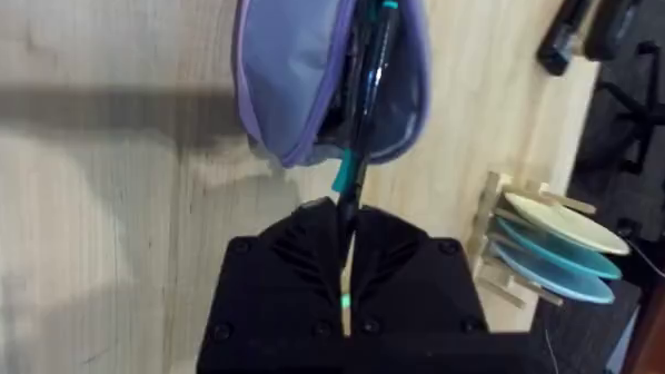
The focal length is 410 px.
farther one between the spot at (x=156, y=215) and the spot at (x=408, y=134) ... the spot at (x=156, y=215)
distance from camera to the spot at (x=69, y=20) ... 227 mm
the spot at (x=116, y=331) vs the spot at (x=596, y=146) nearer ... the spot at (x=116, y=331)
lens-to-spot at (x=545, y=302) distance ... 2085 mm
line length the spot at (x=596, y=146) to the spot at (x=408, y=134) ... 2166 mm
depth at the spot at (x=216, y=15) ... 260 mm
